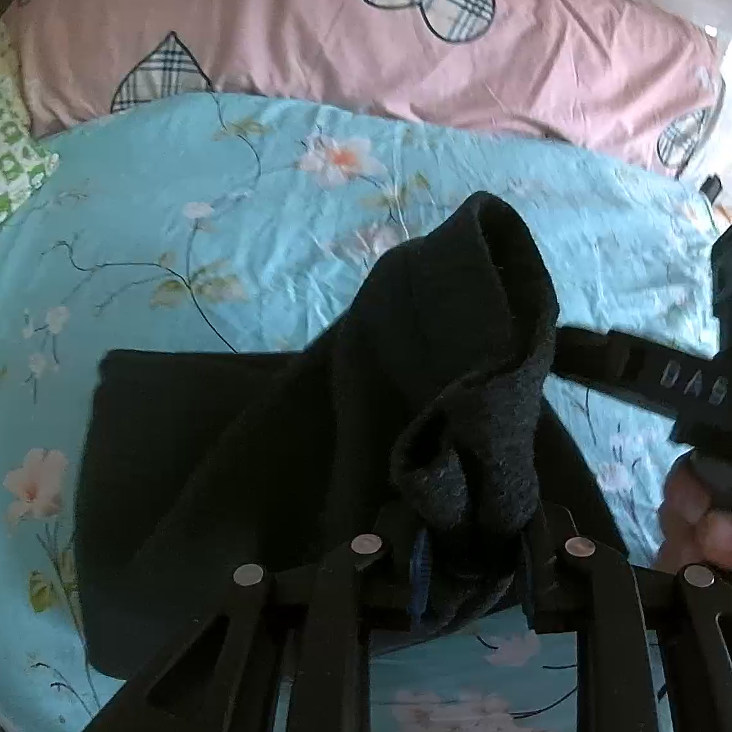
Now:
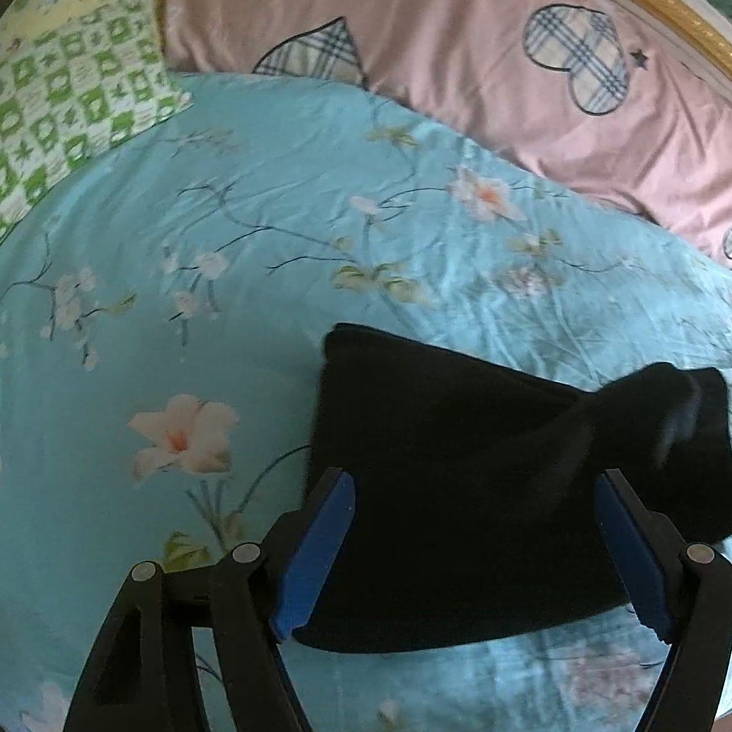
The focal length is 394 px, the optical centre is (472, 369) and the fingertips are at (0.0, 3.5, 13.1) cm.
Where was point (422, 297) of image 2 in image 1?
[237, 291]
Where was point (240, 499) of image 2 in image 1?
[69, 536]
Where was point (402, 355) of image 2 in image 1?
[138, 374]
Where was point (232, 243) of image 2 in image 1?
[74, 291]
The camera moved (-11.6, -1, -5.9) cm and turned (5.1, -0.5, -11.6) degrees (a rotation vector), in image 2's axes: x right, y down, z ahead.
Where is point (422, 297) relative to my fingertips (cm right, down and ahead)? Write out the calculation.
Match in image 1: (237, 291)
Lens distortion: too large to triangulate
Estimated depth ~ 31.0 cm
Right of the camera = (x - centre x) * depth / focal length = (422 - 472) * 31.0 / 394 = -3.9 cm
Down from the camera = (y - centre y) * depth / focal length = (297 - 369) * 31.0 / 394 = -5.7 cm
Offset = (right, down, depth) - fingertips = (-3.9, -5.7, 31.0) - (0.0, 3.5, 13.1) = (-3.9, -9.2, 17.9) cm
Between the fingers? no
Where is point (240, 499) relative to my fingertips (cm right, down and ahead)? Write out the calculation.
Match in image 1: (69, 536)
Lens distortion: too large to triangulate
Estimated depth ~ 16.3 cm
Right of the camera ~ -11.5 cm
Down from the camera ~ 6.4 cm
Offset = (right, down, depth) - fingertips = (-11.5, 6.4, 16.3) - (0.0, 3.5, 13.1) = (-11.5, 2.9, 3.2) cm
Between the fingers? no
